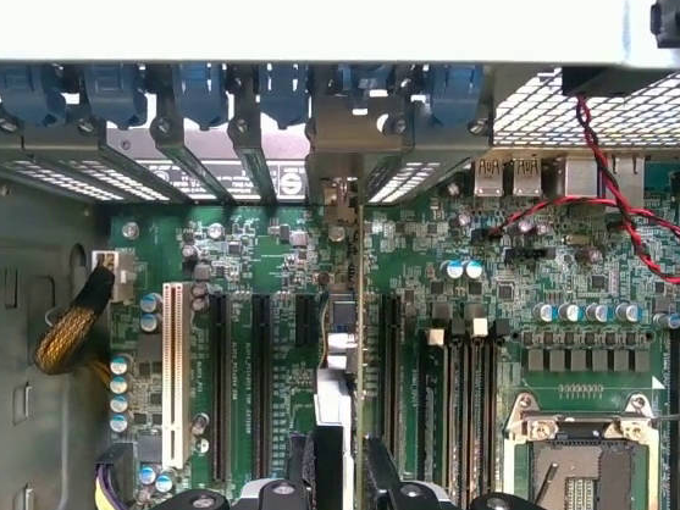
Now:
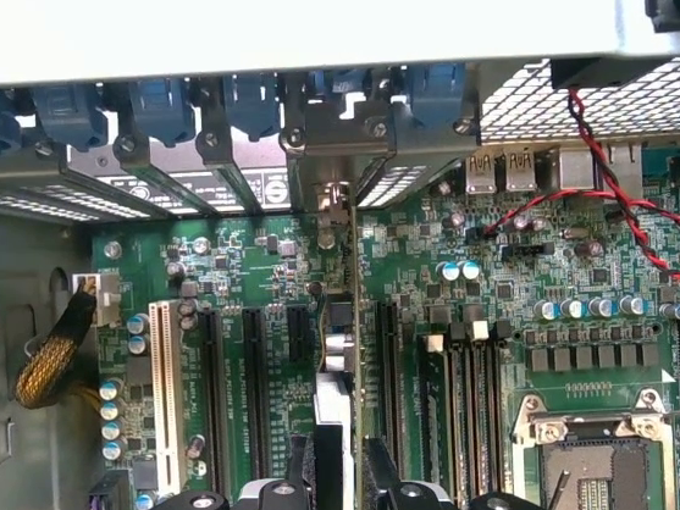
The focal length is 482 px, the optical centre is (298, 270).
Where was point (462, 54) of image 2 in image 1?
[482, 57]
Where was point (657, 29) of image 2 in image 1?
[660, 45]
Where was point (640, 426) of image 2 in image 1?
[628, 429]
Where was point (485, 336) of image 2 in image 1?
[484, 333]
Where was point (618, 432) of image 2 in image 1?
[606, 434]
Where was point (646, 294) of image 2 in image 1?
[641, 303]
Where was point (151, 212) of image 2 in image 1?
[171, 196]
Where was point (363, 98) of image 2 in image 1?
[385, 95]
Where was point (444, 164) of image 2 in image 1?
[456, 163]
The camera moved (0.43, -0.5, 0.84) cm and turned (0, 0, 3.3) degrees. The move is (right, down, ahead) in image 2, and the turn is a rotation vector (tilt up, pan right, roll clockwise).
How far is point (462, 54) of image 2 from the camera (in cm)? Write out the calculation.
Same point in image 1: (482, 57)
Lens distortion: small
With the camera's turn undone = (482, 57) rotated by (0, 0, -3.3) degrees = (469, 47)
Shift in x = 469 - 462 = 7 px, too small to triangulate
Depth by eye ≈ 7.5 cm
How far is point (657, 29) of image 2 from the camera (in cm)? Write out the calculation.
Same point in image 1: (660, 45)
Lens distortion: small
With the camera's turn undone = (660, 45) rotated by (0, 0, -3.3) degrees = (646, 25)
Shift in x = 646 - 657 = -11 px
Pixels from centre = 646 - 298 = 348 px
Depth = (focal length × move right - pixels from centre × move ahead) / shift = (482 × 0.43 - 348 × 0.84) / (-11) = (207.26 - 292.32) / (-11) = -85.06 / (-11) = 7.7 cm
